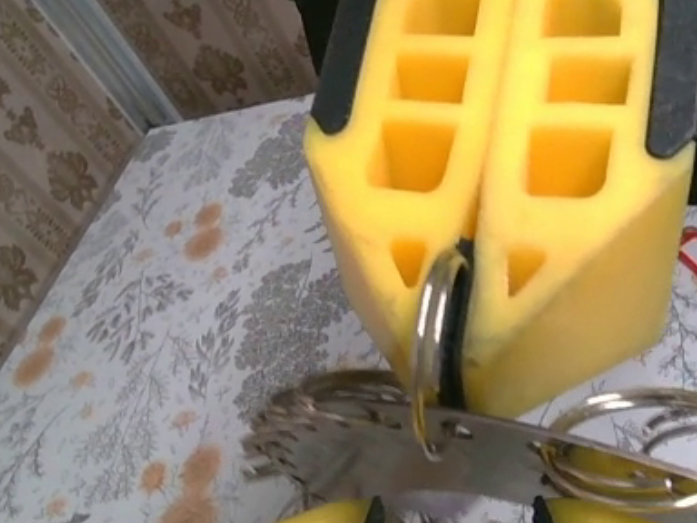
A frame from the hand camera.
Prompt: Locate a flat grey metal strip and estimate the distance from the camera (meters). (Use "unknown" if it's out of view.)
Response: 456,462, 0.090 metres

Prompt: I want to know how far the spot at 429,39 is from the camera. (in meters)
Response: The distance between the lens and the spot at 429,39 is 0.096 metres.

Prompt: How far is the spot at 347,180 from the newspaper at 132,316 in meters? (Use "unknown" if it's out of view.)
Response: unknown

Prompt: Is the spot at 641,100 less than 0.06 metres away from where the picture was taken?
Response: no

